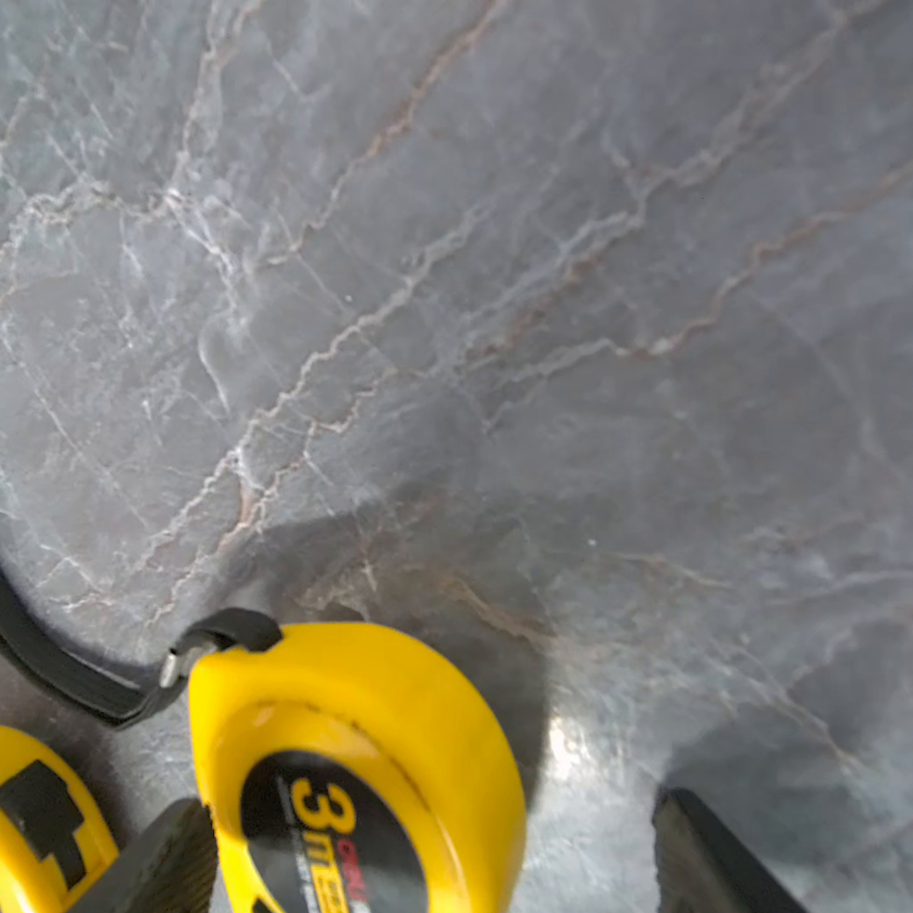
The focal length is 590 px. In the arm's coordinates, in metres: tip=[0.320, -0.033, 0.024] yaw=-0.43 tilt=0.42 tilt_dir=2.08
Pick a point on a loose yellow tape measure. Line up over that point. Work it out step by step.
Loose yellow tape measure: pixel (355, 821)
Where the gripper would land: (431, 844)
Error right in the picture: about -0.008 m
Error up in the picture: about 0.008 m
Picture right, in the arm's axes = (cos(yaw), sin(yaw)) = (cos(-0.43), sin(-0.43)) = (0.909, -0.417)
Picture up, in the arm's axes = (-sin(yaw), cos(yaw)) = (0.417, 0.909)
Move = error right * picture right + error up * picture up = -0.008 * (0.909, -0.417) + 0.008 * (0.417, 0.909) = (-0.004, 0.011) m
Target = tip + move = (0.320, -0.033) + (-0.004, 0.011) = (0.316, -0.022) m
Length of the move = sqrt((-0.004)^2 + 0.011^2) = 0.012 m
Lined up before the move (within 0.02 m)? 0.012 < 0.02, so yes
